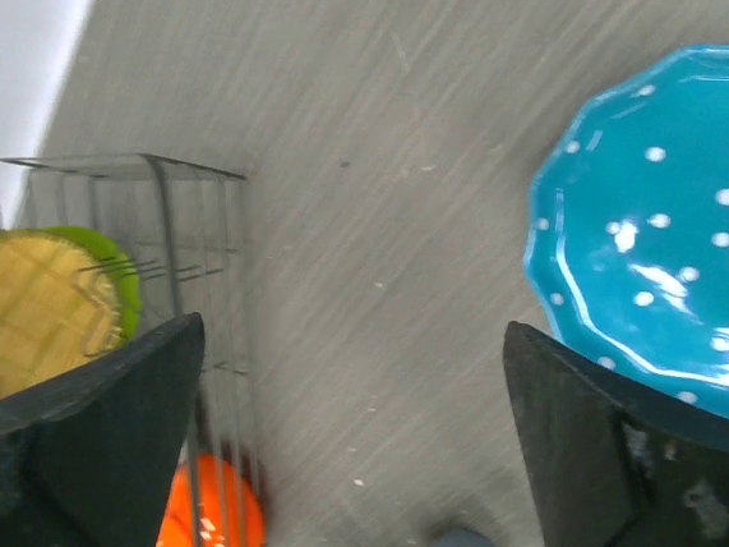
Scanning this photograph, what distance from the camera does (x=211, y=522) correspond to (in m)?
0.475

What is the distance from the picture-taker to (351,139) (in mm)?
410

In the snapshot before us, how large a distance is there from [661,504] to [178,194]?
0.508 metres

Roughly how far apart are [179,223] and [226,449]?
0.743 feet

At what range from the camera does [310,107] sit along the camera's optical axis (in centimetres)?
42.5

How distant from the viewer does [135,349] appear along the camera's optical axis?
11.6 cm

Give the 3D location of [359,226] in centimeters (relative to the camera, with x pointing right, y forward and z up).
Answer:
(-0.4, 42.0, 3.5)

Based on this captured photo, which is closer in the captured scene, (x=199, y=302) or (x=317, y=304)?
(x=317, y=304)

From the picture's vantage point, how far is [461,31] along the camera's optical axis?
353 millimetres

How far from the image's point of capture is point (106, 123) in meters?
0.558

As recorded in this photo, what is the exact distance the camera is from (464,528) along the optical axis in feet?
1.374

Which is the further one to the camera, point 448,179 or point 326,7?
point 326,7

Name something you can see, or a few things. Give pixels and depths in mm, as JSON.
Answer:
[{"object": "blue plate", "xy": [710, 230], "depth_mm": 293}]

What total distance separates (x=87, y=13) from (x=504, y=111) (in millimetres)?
444

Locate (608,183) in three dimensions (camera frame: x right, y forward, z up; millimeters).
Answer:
(139, 315, 51)

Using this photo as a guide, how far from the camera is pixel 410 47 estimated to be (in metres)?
0.373

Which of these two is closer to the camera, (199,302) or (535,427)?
(535,427)

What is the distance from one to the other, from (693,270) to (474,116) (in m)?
0.159
